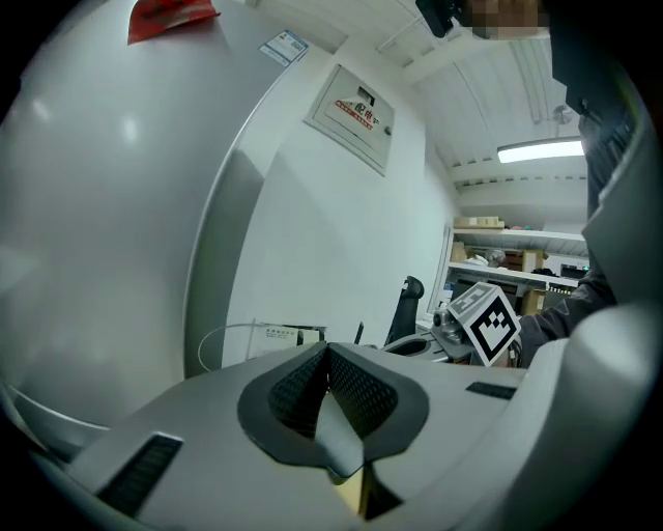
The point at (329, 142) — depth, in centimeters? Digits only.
57.4
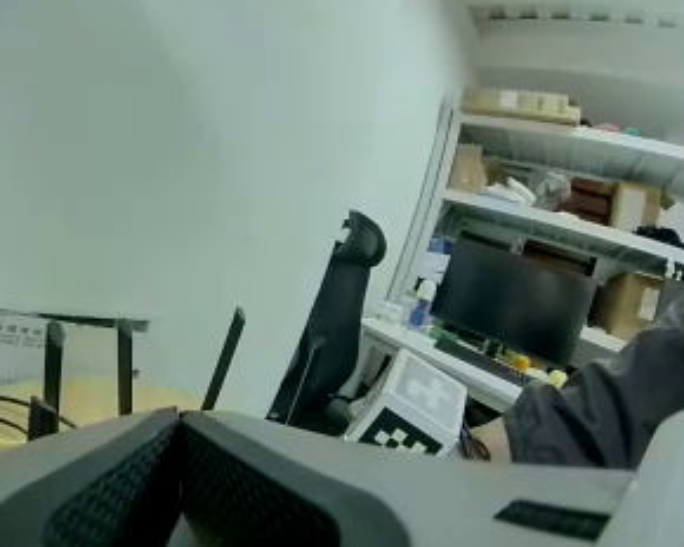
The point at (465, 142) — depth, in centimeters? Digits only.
216.2
